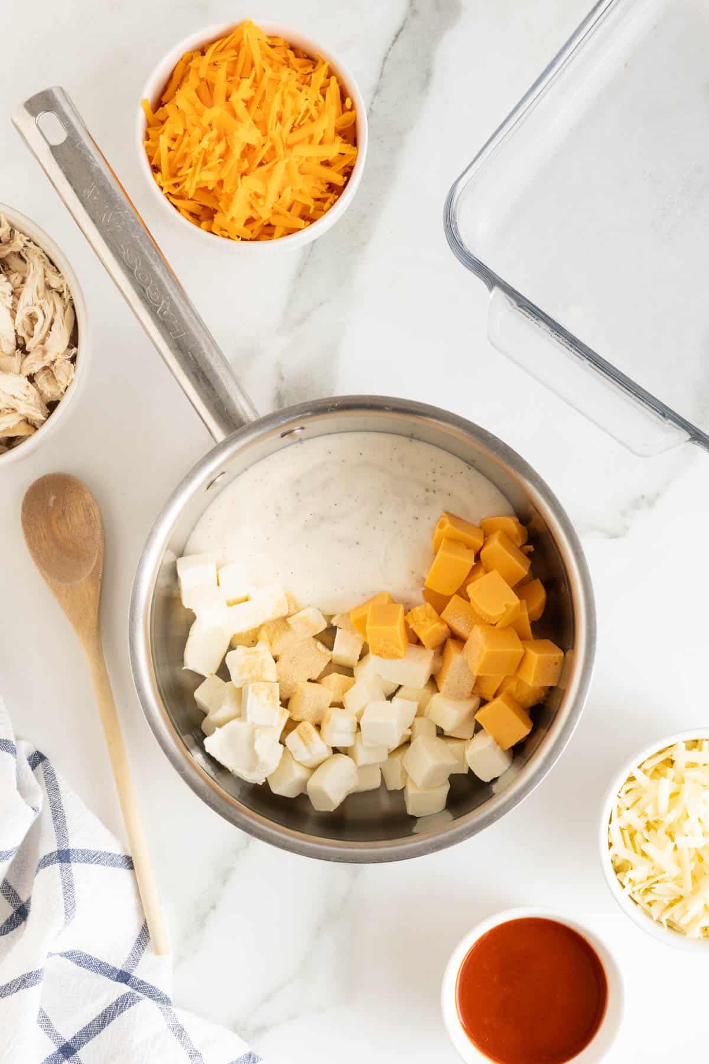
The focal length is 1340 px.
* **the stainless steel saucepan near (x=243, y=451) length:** 383 mm
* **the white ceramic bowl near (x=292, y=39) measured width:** 112 mm
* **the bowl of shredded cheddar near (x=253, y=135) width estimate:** 108 mm
